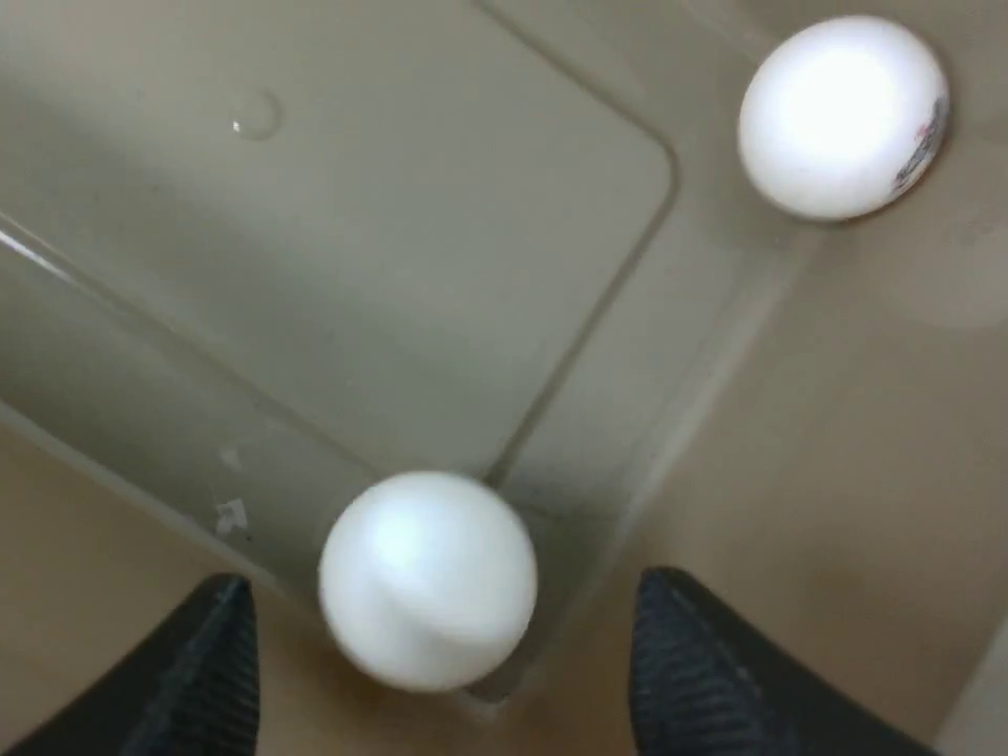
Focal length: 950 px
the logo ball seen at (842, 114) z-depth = 18 cm
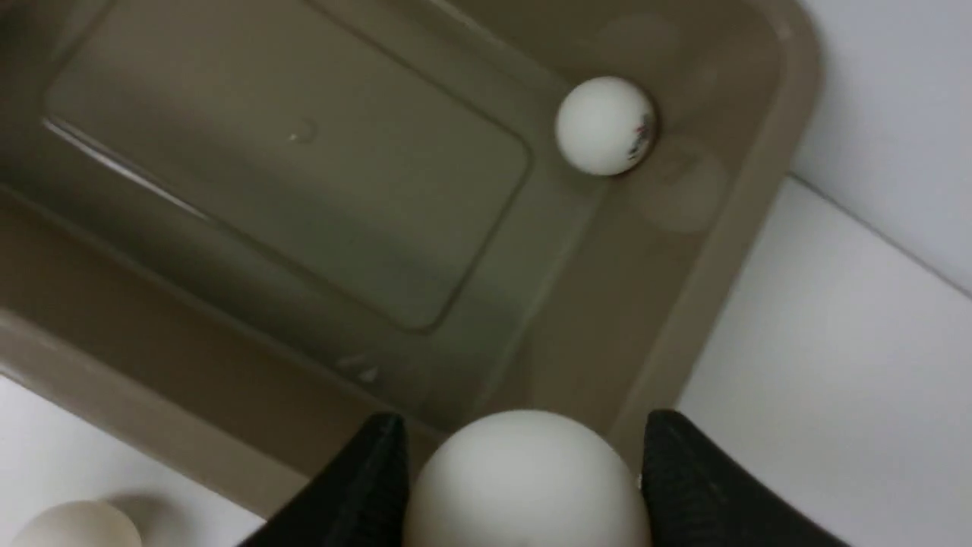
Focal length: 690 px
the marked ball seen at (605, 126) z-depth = 27 cm
